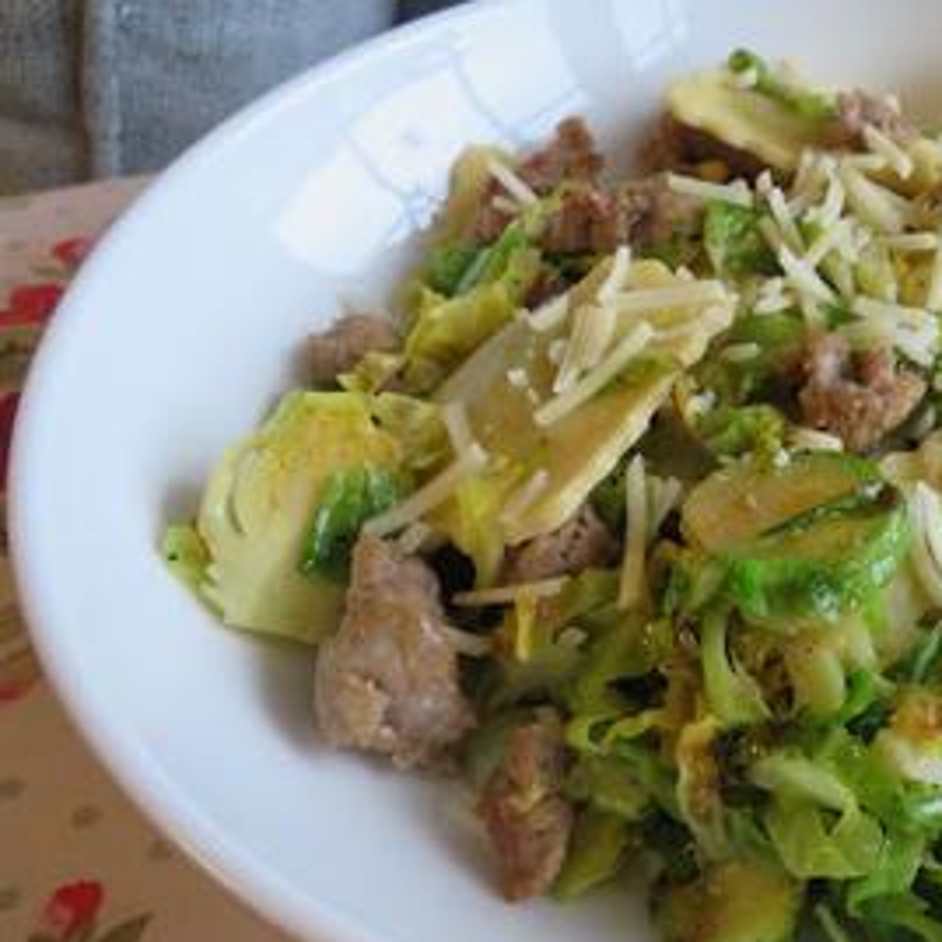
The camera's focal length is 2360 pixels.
the spot at <849, 334> distance from viewpoint: 30.5 cm.
the browned sausage piece @ <390, 663> distance from viewpoint: 27.7 cm.
the spot at <523, 250> distance from viewpoint: 33.8 cm.
